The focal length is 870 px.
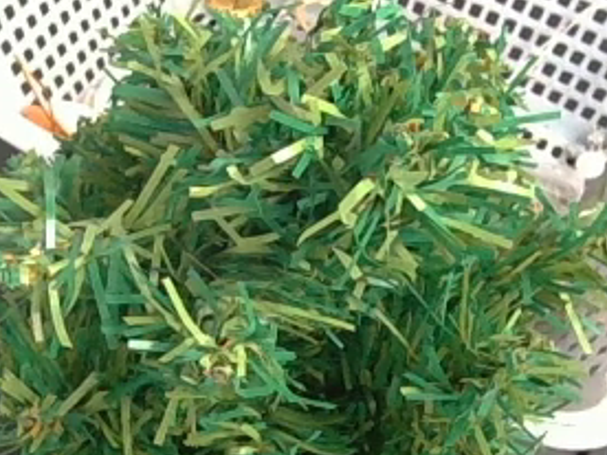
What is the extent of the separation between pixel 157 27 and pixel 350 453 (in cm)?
10.4

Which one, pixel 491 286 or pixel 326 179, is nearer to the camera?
pixel 326 179

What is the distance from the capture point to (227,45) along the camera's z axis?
0.186 metres

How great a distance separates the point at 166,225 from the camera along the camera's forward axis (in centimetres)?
16.8

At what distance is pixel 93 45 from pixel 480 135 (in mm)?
348

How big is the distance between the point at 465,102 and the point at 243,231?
0.054 metres

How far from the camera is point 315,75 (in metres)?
0.178

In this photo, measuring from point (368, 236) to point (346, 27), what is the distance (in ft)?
0.161

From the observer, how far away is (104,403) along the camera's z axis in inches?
6.51

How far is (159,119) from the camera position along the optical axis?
185mm

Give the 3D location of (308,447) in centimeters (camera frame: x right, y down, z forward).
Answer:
(0.1, 4.7, 18.3)

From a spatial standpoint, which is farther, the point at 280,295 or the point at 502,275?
the point at 502,275

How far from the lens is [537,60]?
507 mm

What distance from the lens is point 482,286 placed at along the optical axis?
0.193m

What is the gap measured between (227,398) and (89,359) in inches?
1.24

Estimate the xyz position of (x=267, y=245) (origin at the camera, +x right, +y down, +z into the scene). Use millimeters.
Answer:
(-7, 3, 169)

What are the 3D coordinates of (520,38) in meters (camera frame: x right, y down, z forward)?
(0.124, -0.109, 0.507)

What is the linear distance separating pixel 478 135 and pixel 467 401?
0.056 meters

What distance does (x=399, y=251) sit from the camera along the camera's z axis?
173 millimetres

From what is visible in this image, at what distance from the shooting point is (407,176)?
167 mm
